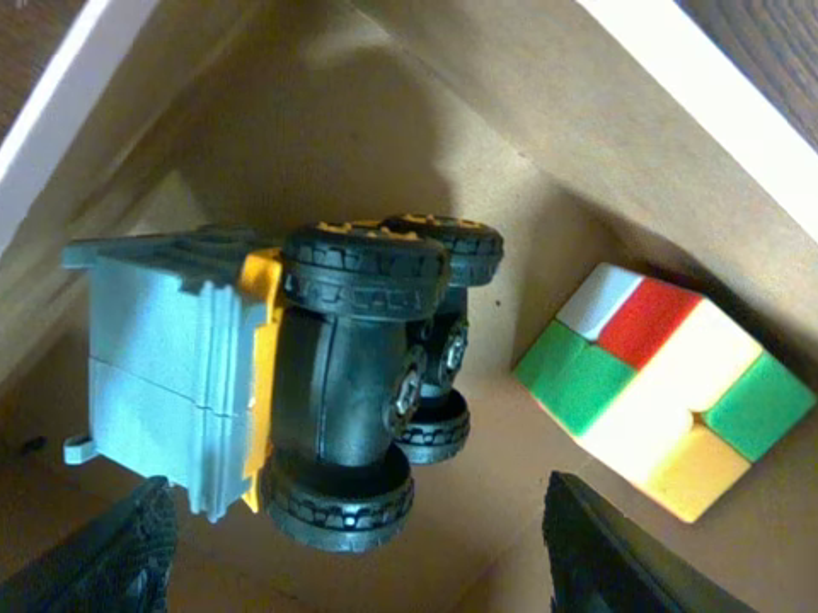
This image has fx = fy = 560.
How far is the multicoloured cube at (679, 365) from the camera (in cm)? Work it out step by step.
Actual span: about 5.0 cm
Edges: (599, 460), (725, 312)
Span in the image = sqrt((725 - 599)^2 + (460 - 312)^2) = 194 px
Depth = focal length * actual span / span in the image = 560 * 5.0 / 194 = 14.4 cm
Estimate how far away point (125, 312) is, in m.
0.103
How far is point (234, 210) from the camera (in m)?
0.172
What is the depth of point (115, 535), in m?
0.072
